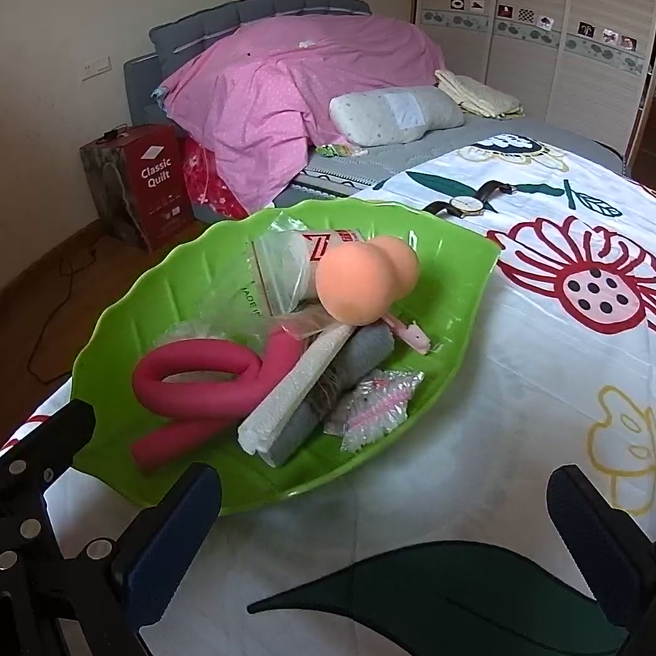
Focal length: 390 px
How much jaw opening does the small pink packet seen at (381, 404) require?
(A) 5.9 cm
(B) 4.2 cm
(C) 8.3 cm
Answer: B
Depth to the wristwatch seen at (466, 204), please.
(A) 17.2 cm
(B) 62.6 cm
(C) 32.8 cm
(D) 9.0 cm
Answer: C
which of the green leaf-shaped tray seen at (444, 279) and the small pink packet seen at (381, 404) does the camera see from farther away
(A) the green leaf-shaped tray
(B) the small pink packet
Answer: A
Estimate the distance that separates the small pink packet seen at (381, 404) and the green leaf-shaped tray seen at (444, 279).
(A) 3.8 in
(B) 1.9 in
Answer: A
